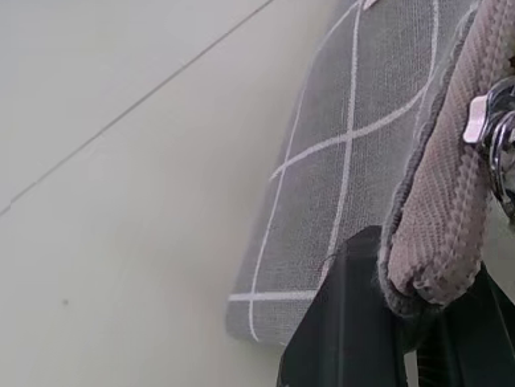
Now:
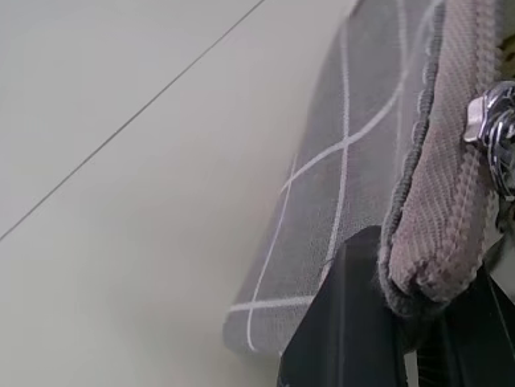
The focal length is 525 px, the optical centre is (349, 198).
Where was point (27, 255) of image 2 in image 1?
[142, 136]
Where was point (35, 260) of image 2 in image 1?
[150, 142]
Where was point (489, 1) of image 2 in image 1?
moved
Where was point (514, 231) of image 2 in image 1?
on the gripper
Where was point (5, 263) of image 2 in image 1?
[122, 141]
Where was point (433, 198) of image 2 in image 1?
moved
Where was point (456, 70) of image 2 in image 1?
moved
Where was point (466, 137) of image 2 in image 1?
moved
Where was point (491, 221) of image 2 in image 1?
on the gripper
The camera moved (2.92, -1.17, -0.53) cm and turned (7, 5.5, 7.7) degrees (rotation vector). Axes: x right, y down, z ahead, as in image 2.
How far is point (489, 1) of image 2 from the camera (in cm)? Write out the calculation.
Match in image 1: it moved, so can't triangulate
Estimated depth ≈ 7.4 cm
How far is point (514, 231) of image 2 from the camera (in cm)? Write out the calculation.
Match in image 1: it moves with the camera, so can't triangulate
Estimated depth ≈ 7.3 cm
